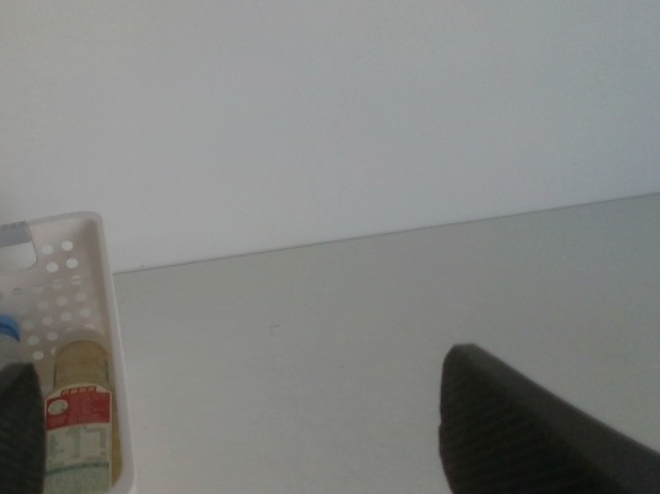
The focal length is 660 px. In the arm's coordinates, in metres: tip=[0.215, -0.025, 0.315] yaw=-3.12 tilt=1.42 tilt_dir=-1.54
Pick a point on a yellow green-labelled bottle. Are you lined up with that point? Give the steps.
Yellow green-labelled bottle: pixel (81, 406)
Where the gripper would land if lowered vertically: below the image
Gap right in the image ≈ -0.118 m
Gap up in the image ≈ 0.232 m
Image right, in the arm's axes = (cos(yaw), sin(yaw)) = (cos(-3.12), sin(-3.12)) = (-1.000, -0.022)
Image up, in the arm's axes = (-sin(yaw), cos(yaw)) = (0.022, -1.000)
Move = gap right × image right + gap up × image up = -0.118 × (-1.000, -0.022) + 0.232 × (0.022, -1.000) = (0.123, -0.229) m
Goal = tip + move = (0.215, -0.025) + (0.123, -0.229) = (0.338, -0.254) m
Length of the move = √(0.123² + (-0.229)²) = 0.260 m
Lined up (within 0.02 m)? 0.260 ≥ 0.02, so no
